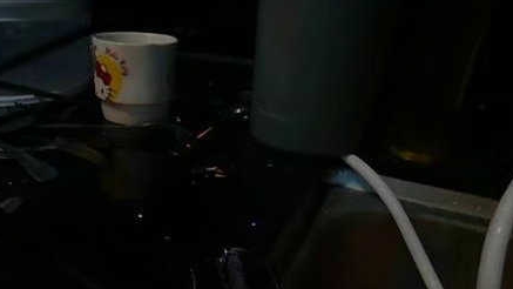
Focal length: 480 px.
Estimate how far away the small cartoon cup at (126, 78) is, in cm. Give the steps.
Real size: about 8.0 cm
Edges: (94, 78), (173, 78)
Size in pixels = 173 - 94 = 79 px
Depth = focal length * real size / size in pixels = 480 * 8.0 / 79 = 48.6 cm
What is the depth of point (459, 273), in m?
0.410
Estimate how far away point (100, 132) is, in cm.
46.4
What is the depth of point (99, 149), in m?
0.427
